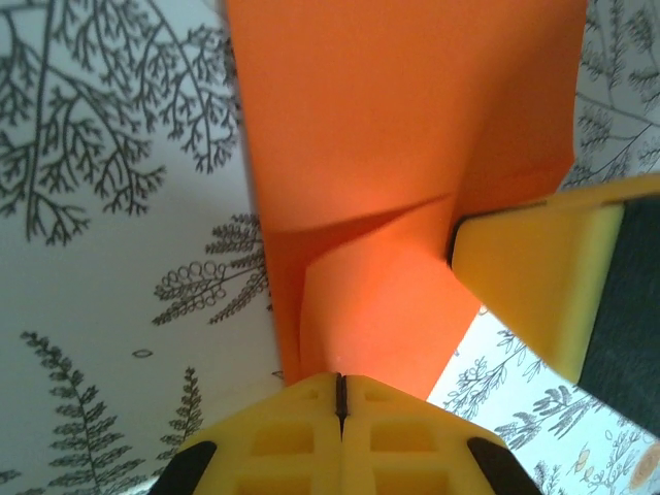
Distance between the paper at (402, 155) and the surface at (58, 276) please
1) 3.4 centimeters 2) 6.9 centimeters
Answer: 2
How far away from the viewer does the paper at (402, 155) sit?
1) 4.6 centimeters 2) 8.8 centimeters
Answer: 2
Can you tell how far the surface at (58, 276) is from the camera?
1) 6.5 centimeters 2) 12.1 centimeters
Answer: 1
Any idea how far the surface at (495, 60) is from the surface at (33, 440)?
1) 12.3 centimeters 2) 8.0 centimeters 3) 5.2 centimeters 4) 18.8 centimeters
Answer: 1
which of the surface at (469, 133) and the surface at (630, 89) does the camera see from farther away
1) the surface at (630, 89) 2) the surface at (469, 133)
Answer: 1
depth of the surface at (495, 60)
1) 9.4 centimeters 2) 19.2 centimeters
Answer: 1
